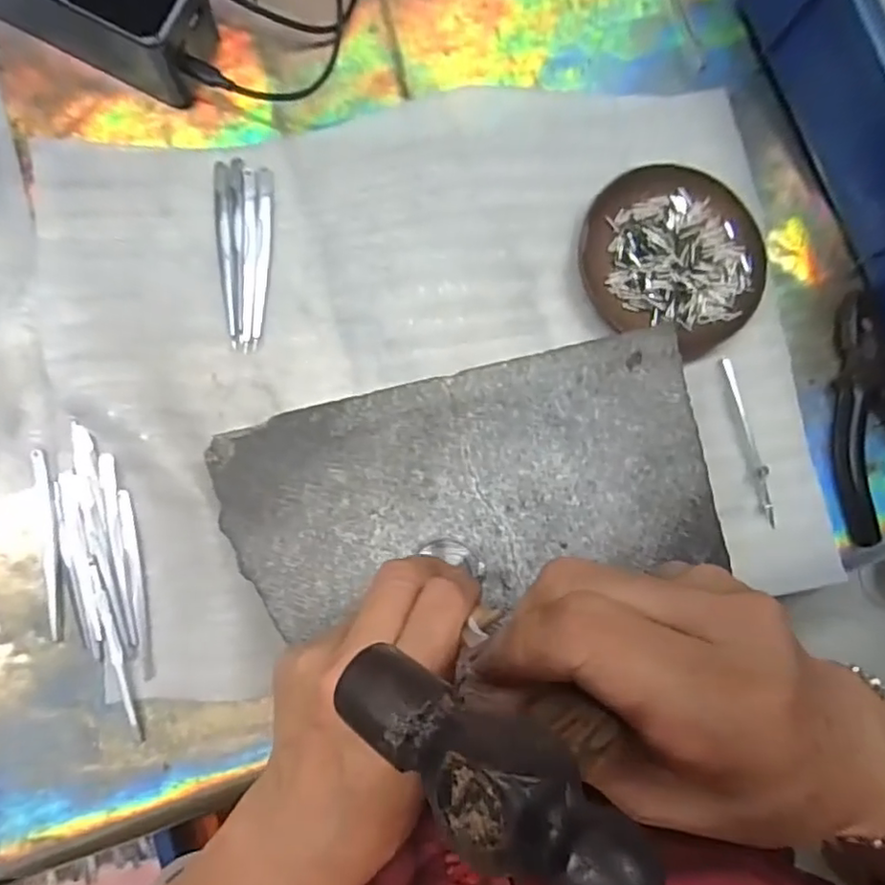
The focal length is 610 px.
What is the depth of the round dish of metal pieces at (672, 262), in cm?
37.9
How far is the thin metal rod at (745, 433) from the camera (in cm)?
37.9
